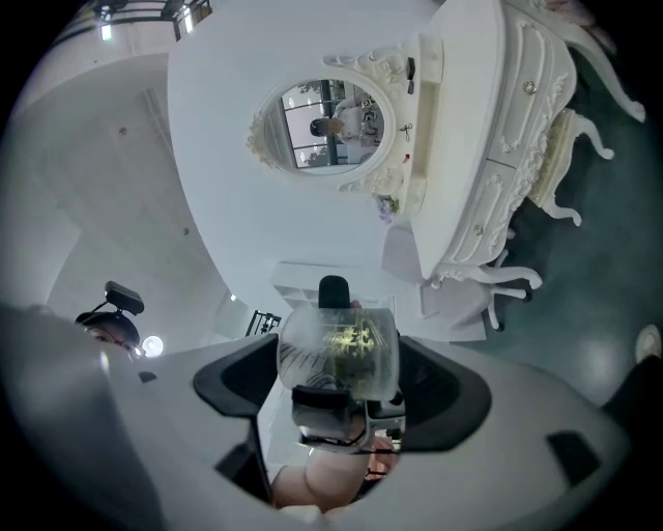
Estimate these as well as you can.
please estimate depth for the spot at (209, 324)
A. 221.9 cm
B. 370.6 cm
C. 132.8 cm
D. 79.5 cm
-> B
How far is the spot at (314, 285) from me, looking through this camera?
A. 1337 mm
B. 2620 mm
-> A
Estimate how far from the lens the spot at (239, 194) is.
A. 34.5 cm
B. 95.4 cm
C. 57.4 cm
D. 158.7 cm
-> B
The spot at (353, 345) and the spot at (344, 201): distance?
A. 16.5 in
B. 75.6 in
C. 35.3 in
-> C
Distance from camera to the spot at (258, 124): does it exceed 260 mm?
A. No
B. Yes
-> B
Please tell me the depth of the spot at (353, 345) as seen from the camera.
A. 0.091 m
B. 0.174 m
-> A
